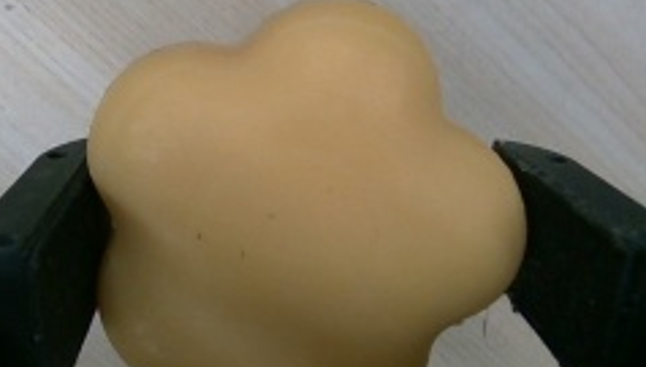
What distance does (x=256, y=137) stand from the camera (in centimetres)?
6.8

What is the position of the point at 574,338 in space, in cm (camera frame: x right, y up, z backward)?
(3.2, -2.0, -8.2)

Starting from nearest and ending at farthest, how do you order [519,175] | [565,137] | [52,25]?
[519,175], [52,25], [565,137]

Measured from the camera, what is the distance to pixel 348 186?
0.070 m

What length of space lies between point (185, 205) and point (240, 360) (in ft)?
0.070

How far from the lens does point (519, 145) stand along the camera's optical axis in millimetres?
99

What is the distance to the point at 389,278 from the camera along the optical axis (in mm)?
71

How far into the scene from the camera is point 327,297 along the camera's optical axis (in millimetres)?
70

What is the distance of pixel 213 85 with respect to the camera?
0.069 metres

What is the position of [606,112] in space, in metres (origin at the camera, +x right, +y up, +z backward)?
(0.076, 0.020, -0.170)

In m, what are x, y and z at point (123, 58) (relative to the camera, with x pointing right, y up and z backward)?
(-0.054, 0.034, -0.153)

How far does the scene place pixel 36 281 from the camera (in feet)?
0.205

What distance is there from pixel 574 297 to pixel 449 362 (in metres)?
0.103

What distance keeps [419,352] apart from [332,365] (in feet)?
0.036

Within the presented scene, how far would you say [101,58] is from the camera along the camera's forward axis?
153 millimetres

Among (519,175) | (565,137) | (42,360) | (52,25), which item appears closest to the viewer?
(42,360)

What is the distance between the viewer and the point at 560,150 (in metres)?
0.170

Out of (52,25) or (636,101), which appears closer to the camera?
(52,25)

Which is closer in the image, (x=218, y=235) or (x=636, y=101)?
(x=218, y=235)

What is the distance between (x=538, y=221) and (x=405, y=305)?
0.027 m

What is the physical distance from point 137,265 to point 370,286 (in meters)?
0.029
